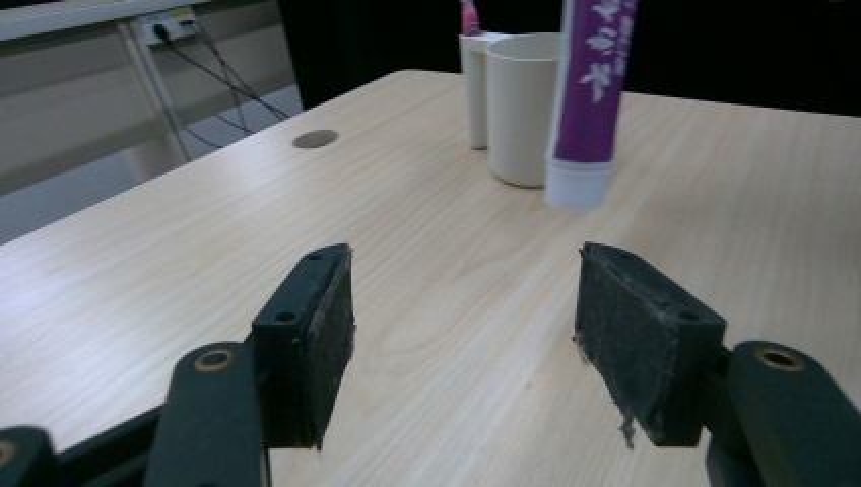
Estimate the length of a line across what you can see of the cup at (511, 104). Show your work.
Real size ≈ 11.1 cm
Endpoints: (511, 37), (511, 183)
Size in the image = 183 - 37 = 146 px
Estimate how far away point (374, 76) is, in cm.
141.1
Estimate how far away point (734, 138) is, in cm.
37.9
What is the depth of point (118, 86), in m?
1.322
